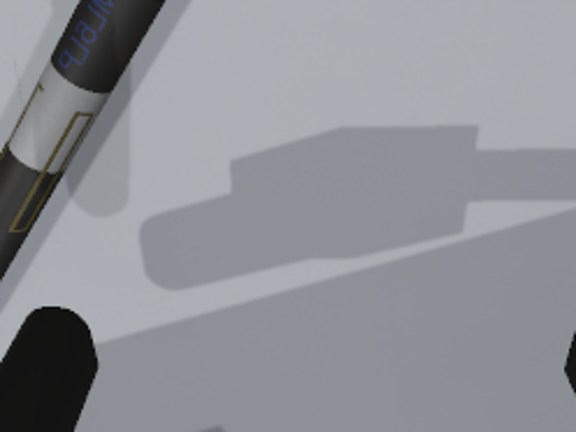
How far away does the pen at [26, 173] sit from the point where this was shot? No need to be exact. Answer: 0.09 meters.
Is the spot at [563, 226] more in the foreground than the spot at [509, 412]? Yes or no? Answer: Yes.
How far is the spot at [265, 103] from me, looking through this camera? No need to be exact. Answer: 0.10 meters.
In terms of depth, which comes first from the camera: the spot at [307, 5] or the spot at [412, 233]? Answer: The spot at [307, 5].
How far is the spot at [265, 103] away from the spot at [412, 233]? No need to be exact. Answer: 0.04 meters.
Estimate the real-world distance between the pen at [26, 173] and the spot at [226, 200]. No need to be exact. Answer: 0.03 meters.
